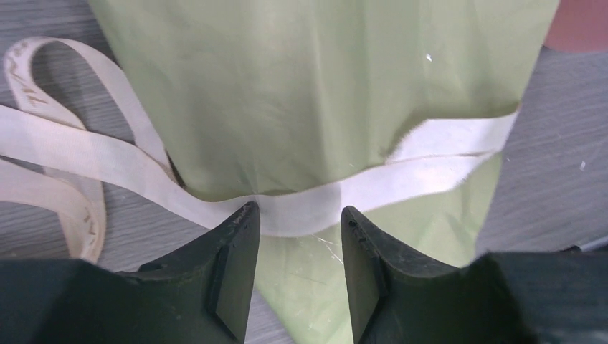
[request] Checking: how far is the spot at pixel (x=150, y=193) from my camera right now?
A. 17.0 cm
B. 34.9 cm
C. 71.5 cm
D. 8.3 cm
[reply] A.
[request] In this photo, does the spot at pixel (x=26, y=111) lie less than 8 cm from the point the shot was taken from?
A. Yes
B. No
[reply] B.
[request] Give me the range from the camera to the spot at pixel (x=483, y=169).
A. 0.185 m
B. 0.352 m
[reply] A.
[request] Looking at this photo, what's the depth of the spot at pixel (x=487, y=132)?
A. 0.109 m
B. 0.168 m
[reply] B.
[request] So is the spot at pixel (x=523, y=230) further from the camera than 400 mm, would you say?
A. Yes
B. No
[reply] B.
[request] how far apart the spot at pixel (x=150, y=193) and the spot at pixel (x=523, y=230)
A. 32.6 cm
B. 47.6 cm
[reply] A.
